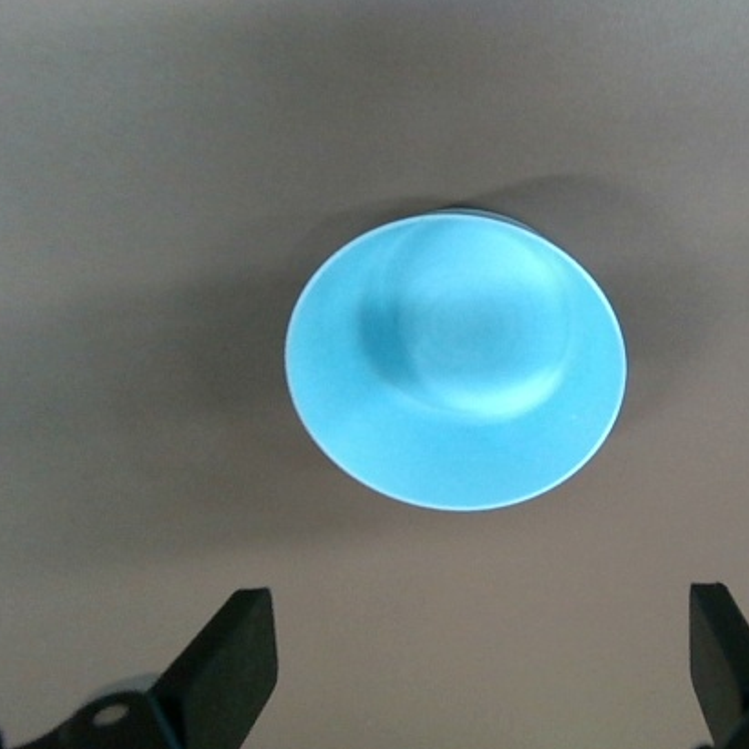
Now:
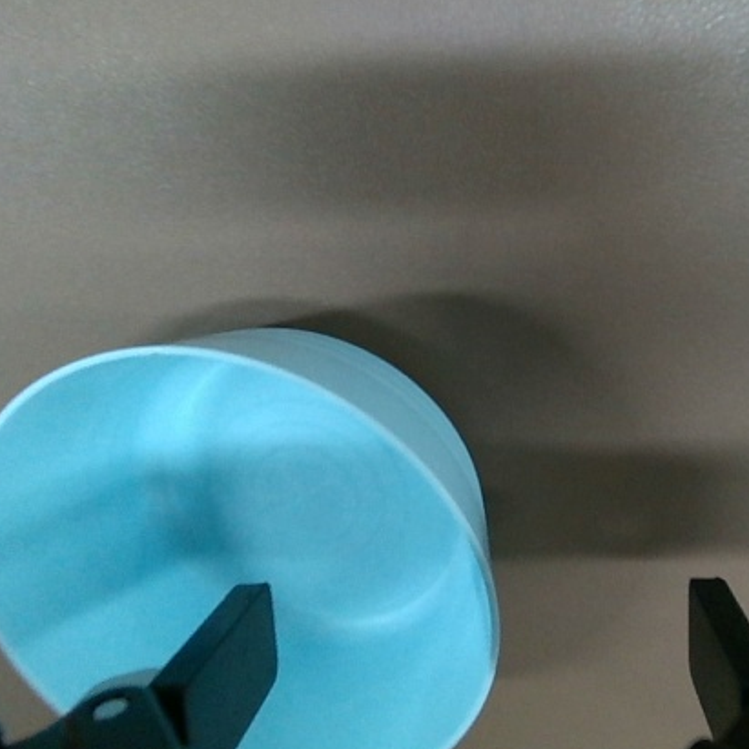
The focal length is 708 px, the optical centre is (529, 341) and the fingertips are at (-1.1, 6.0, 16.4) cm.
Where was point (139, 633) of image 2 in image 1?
[376, 433]
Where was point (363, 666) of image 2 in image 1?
[510, 433]
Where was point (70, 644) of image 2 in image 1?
[345, 440]
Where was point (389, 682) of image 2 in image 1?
[529, 440]
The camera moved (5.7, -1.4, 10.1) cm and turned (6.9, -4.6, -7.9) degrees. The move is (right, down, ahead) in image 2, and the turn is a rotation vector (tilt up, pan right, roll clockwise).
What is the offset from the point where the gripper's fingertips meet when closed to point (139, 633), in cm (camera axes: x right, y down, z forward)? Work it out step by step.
Match in image 1: (376, 433)
Lens distortion: small
Corrected for the turn = (376, 433) rotated by (-6.9, 4.6, 7.9) degrees = (415, 501)
Shift in x = 415 - 139 = 276 px
Pixels from centre = 415 - 529 = -114 px
Depth = (focal length · move right - pixels from centre · move ahead) / shift = (708 · 5.7 - (-114) · 10.1) / 276 = (4035.6 - (-1151.4)) / 276 = 5187 / 276 = 18.8 cm
Right of the camera ≈ -10.5 cm
Down from the camera ≈ 7.8 cm
Offset = (right, down, depth) - fingertips = (-10.5, 7.8, 18.8) - (-1.1, 6.0, 16.4) = (-9.4, 1.8, 2.4) cm
Between the fingers? no
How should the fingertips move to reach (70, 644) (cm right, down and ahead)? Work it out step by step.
Match in image 1: (345, 440)
Lens distortion: small
Corrected for the turn = (345, 440) rotated by (-6.9, 4.6, 7.9) degrees = (383, 503)
Shift in x = 383 - 70 = 313 px
Pixels from centre = 383 - 529 = -146 px
Depth = (focal length · move right - pixels from centre · move ahead) / shift = (708 · 5.7 - (-146) · 10.1) / 313 = (4035.6 - (-1474.6)) / 313 = 5510.2 / 313 = 17.6 cm
Right of the camera ≈ -11.6 cm
Down from the camera ≈ 7.6 cm
Offset = (right, down, depth) - fingertips = (-11.6, 7.6, 17.6) - (-1.1, 6.0, 16.4) = (-10.5, 1.6, 1.2) cm
Between the fingers? no
